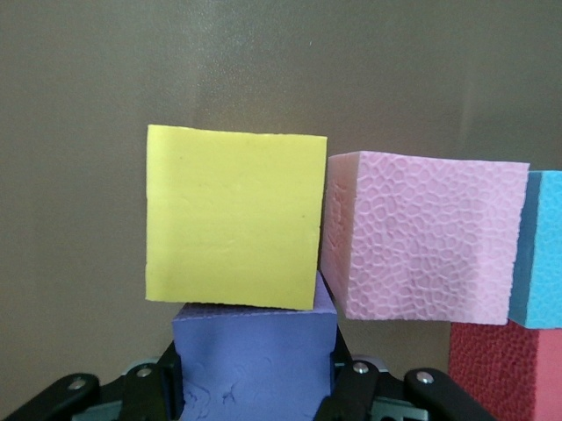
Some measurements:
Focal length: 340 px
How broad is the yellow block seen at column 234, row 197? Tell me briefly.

About 58 millimetres across.

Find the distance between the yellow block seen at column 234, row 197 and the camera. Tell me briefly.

About 114 millimetres from the camera.

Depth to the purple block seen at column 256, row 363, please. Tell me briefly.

Approximately 123 millimetres.

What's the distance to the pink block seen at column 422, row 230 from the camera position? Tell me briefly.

Maybe 116 millimetres.

